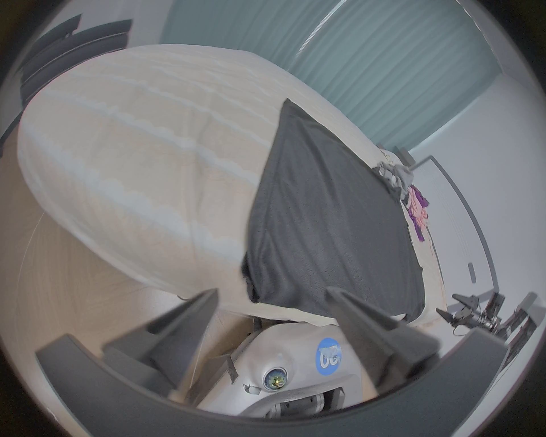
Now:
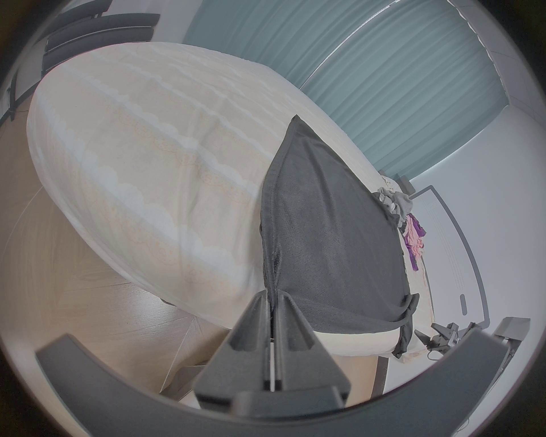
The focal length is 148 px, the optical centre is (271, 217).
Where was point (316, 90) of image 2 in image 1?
[304, 70]
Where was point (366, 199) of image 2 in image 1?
[366, 174]
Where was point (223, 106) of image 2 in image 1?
[212, 101]
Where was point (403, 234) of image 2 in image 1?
[406, 206]
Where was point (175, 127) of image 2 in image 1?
[170, 129]
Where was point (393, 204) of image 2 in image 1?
[394, 177]
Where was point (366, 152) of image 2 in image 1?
[363, 127]
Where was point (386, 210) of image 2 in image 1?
[387, 183]
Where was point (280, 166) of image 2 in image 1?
[277, 152]
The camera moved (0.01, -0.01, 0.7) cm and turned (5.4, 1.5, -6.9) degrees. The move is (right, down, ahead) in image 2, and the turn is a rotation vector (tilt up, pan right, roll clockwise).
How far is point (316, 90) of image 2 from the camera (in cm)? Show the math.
Match in image 1: (304, 70)
Lens distortion: too large to triangulate
Depth by eye ≈ 117.2 cm
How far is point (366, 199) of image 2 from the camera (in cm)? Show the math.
Match in image 1: (366, 174)
Lens distortion: too large to triangulate
Depth by eye ≈ 38.6 cm
